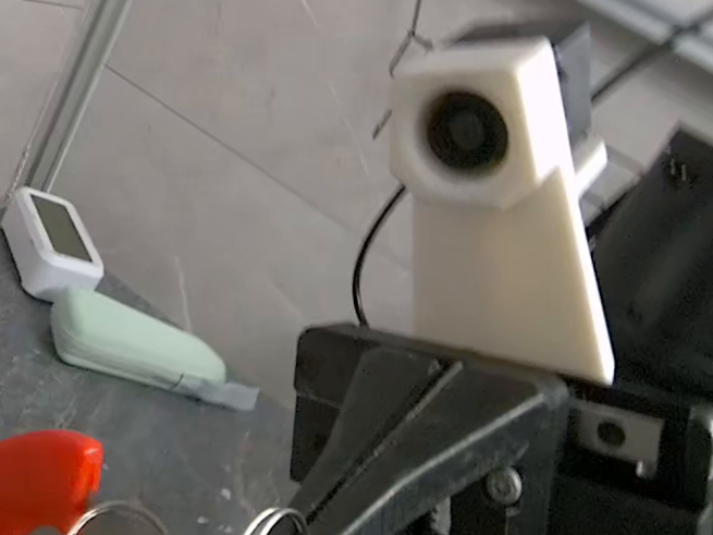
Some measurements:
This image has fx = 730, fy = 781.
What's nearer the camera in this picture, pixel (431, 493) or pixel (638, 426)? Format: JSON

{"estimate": "pixel (431, 493)"}

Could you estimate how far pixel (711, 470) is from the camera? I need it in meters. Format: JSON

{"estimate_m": 0.185}

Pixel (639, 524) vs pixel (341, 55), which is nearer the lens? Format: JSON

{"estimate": "pixel (639, 524)"}

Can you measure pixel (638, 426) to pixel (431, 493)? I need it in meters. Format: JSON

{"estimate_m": 0.057}

